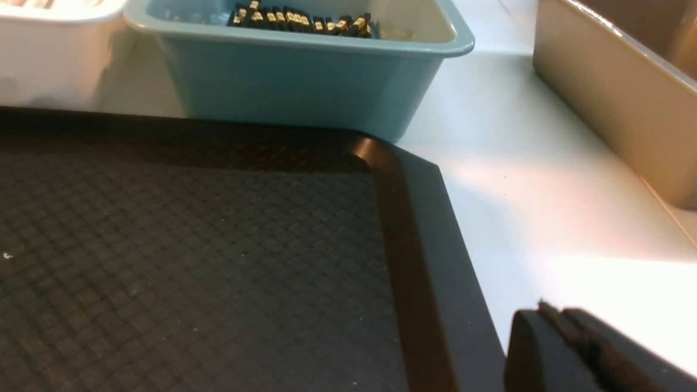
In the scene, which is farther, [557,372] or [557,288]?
[557,288]

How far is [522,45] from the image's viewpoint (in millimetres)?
618

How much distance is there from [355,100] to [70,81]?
0.645ft

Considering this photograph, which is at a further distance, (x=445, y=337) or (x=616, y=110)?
(x=616, y=110)

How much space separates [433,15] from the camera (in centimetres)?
42.2

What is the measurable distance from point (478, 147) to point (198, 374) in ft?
0.934

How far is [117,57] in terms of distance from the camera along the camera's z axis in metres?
0.419

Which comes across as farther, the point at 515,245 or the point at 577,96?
the point at 577,96

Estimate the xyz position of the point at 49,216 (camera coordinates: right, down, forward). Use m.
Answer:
(-0.174, 0.012, 0.316)

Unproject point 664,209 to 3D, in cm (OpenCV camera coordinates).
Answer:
(23.1, 1.0, 39.1)

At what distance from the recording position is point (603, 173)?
422mm

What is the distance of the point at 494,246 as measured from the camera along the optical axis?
0.343m

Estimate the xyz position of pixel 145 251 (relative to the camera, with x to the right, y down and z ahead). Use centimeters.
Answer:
(-11.4, 3.1, 30.2)

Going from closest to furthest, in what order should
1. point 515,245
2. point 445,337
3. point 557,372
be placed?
point 557,372, point 445,337, point 515,245

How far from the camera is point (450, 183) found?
39.2 cm

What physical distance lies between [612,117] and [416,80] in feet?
0.595

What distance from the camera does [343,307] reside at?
28.4cm

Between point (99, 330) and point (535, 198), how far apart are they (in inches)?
11.54

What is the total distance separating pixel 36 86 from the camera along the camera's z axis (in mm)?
374

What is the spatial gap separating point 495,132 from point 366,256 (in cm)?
20.2

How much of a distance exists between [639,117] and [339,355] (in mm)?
301

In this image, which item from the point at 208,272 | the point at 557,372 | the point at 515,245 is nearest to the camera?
the point at 557,372

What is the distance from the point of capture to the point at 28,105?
1.276 feet
